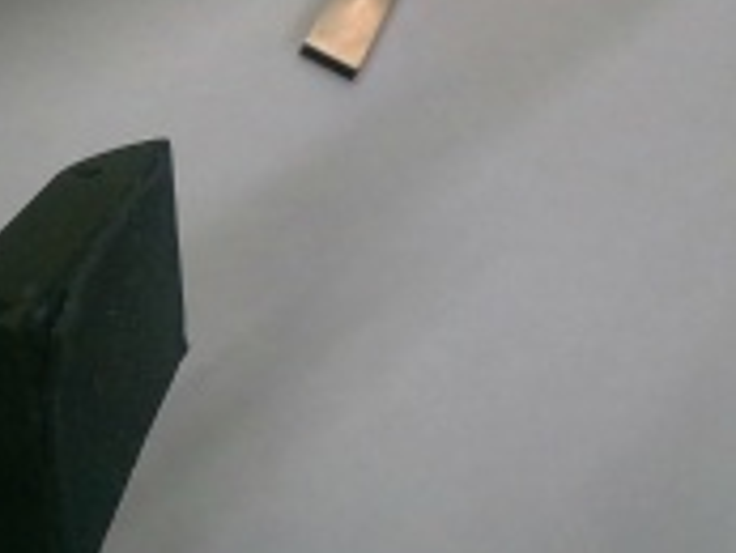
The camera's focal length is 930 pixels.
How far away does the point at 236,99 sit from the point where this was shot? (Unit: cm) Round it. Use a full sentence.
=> In this image, the depth of the point at 236,99 is roughly 17 centimeters.
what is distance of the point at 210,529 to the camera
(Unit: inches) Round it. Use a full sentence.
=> The depth of the point at 210,529 is 6 inches.
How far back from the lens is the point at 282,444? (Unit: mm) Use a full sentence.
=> The z-distance from the camera to the point at 282,444 is 148 millimeters.
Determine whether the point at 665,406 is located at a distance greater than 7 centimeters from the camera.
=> Yes
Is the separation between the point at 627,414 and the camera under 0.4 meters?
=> Yes
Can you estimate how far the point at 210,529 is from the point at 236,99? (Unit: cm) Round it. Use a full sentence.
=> The 3D distance between the point at 236,99 and the point at 210,529 comes to 7 centimeters.
